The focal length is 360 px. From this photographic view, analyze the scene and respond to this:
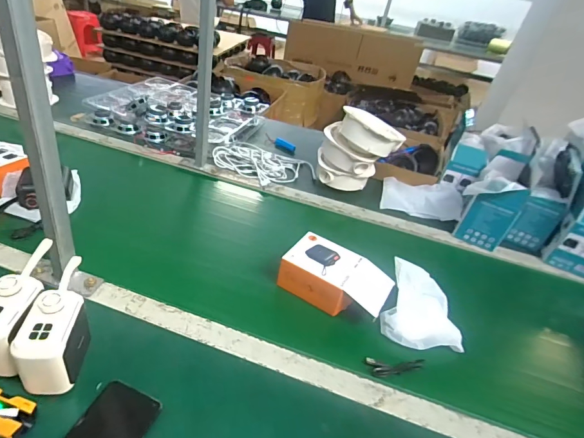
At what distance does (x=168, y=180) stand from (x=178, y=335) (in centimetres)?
52.9

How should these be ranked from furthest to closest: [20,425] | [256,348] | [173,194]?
1. [173,194]
2. [256,348]
3. [20,425]

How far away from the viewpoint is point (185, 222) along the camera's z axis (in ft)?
2.671

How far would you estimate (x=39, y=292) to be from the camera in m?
0.419

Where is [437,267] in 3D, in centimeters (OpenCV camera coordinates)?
(34.0, 11.5, 89.7)

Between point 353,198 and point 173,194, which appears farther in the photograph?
point 353,198

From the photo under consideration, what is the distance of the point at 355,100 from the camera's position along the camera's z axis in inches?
100.88

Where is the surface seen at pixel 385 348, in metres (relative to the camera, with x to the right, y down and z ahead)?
(0.143, 0.202, 0.583)

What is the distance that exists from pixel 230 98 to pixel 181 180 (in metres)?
0.407

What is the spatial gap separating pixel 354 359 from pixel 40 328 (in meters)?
0.458

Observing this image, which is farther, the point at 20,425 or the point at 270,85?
the point at 270,85

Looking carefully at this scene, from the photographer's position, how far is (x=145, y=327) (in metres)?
0.503

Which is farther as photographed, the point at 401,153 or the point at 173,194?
the point at 401,153

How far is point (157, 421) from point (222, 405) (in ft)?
0.248

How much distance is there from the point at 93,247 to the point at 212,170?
1.089 ft

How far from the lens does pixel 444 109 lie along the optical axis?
2.676m

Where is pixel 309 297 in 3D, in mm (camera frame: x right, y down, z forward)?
(27, 131, 610)

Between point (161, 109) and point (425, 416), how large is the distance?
94.1cm

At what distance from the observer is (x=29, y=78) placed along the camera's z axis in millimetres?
367

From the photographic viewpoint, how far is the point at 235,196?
0.862m

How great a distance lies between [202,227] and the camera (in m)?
0.808

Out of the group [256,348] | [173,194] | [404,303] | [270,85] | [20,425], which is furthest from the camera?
[270,85]

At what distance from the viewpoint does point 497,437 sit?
1.598 feet
